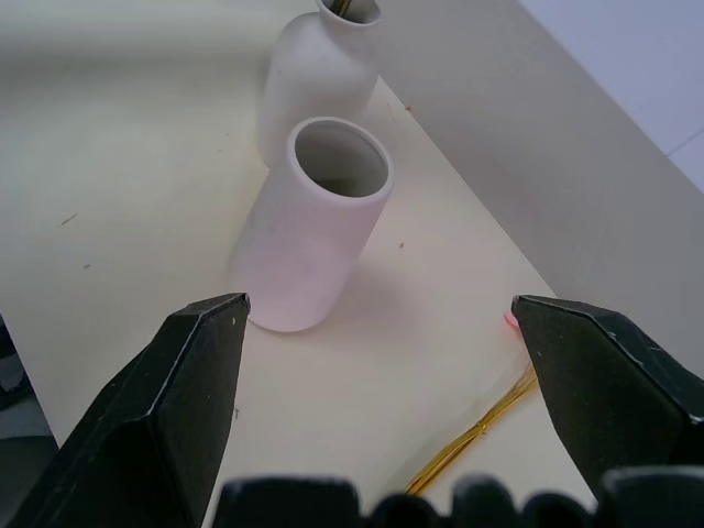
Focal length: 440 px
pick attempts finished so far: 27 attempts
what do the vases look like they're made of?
they look like matte ceramic.
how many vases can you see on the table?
there are two vases.
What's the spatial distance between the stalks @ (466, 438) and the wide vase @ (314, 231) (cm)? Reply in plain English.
Approximately 21.2 centimetres.
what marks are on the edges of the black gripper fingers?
pale scuffs and scratches
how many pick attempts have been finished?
27 attempts
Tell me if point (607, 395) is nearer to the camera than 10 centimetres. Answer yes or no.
yes
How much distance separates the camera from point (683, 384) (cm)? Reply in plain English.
About 6.1 centimetres.
